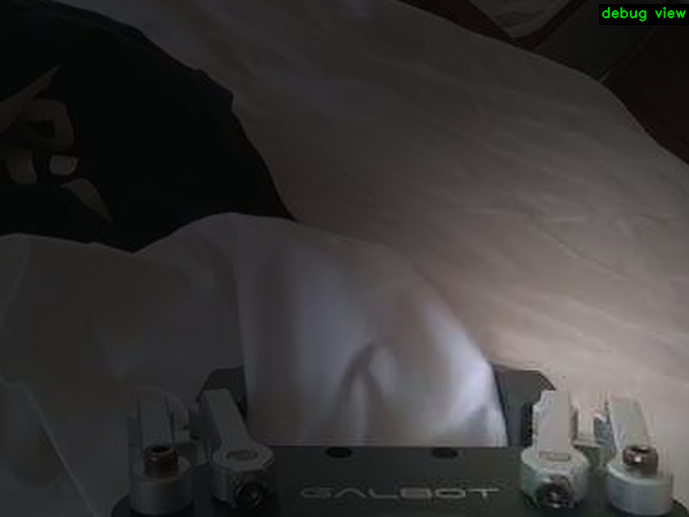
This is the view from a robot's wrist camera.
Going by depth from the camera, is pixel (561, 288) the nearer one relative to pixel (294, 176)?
No.

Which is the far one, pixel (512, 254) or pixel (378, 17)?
pixel (378, 17)

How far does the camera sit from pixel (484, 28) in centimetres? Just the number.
175.5

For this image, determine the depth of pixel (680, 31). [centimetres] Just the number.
285.0

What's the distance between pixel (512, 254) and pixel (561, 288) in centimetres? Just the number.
5.6

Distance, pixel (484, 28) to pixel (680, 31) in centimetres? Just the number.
153.1

